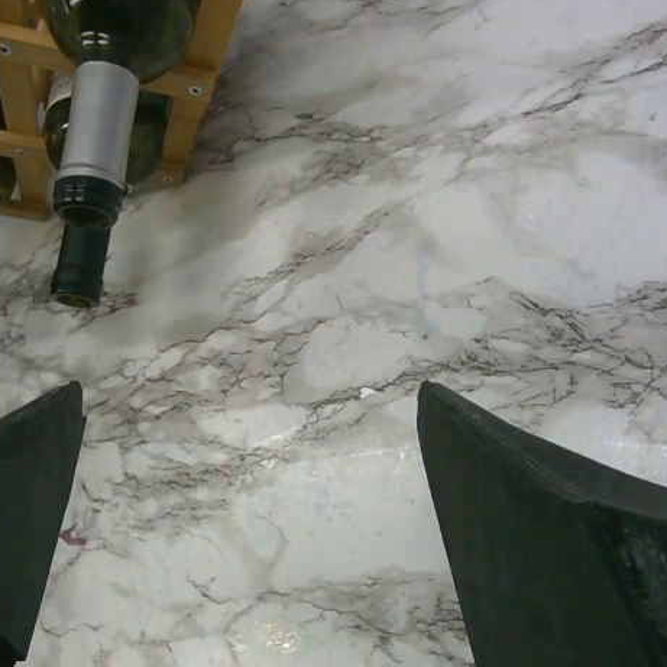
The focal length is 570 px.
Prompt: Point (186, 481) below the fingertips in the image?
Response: Yes.

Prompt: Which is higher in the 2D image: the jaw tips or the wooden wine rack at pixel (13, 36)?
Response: The wooden wine rack at pixel (13, 36).

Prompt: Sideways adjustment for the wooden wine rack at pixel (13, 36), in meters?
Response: Left by 0.128 m.

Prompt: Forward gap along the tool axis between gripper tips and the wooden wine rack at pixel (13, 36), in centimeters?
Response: 22.5 cm.

